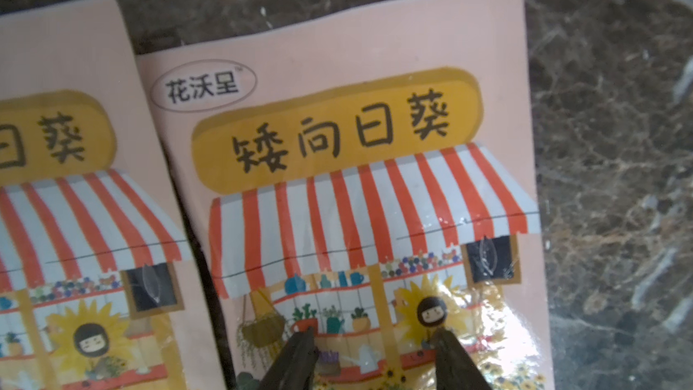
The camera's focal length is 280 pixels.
> Which direction, right or left, would you tug the inner pink packet at <63, 222> to get it nearer the middle of the image? Format: JSON
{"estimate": "right"}
> After swapping the inner pink packet at <63, 222> with the outer pink packet at <364, 183>, is the outer pink packet at <364, 183> on the right or left side of the inner pink packet at <63, 222>, as seen by the camera? Format: JSON
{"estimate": "left"}
